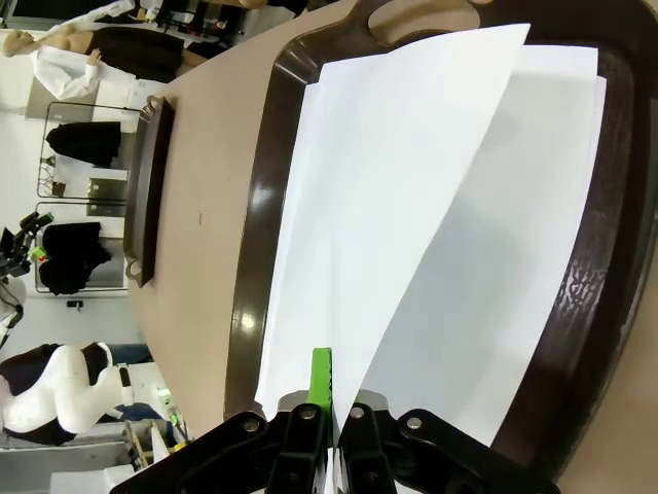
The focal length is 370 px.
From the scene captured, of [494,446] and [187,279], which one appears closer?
[494,446]

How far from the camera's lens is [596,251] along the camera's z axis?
0.431ft

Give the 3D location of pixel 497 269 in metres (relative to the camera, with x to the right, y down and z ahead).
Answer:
(0.080, 0.005, 0.170)

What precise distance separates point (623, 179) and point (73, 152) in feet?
14.607

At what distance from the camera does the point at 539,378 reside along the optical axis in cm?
14.9

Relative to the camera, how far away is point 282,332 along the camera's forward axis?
0.314 metres

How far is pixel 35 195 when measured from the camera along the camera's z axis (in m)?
3.295

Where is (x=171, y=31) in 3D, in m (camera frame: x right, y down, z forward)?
(-1.322, -1.855, 2.441)

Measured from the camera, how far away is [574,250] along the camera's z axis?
140 millimetres

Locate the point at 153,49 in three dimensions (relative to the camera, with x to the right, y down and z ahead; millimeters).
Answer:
(-1075, -1250, 1804)

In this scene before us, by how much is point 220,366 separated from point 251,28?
108.90 inches

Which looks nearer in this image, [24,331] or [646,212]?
[646,212]

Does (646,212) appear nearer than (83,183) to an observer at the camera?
Yes

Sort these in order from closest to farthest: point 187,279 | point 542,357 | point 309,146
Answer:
point 542,357
point 309,146
point 187,279

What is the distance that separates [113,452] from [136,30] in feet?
12.747

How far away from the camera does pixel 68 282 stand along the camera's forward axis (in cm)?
362.9

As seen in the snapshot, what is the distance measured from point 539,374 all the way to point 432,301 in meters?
0.072

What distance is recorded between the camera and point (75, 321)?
3.974 metres

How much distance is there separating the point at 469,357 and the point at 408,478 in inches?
4.08

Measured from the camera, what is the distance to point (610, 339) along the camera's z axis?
0.380 ft

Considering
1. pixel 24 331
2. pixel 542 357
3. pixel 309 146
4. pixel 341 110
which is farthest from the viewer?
pixel 24 331

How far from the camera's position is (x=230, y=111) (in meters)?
0.422
